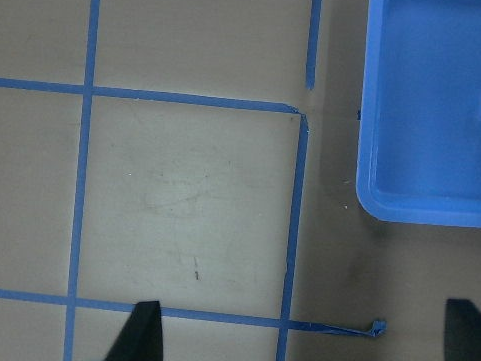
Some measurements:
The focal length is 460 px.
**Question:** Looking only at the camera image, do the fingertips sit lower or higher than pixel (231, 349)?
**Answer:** higher

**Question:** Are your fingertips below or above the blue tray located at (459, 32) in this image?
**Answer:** below

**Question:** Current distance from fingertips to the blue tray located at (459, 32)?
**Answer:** 16.4 in

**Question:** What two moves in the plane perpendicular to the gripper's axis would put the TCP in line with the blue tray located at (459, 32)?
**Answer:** 7.5 in to the right and 5.3 in up

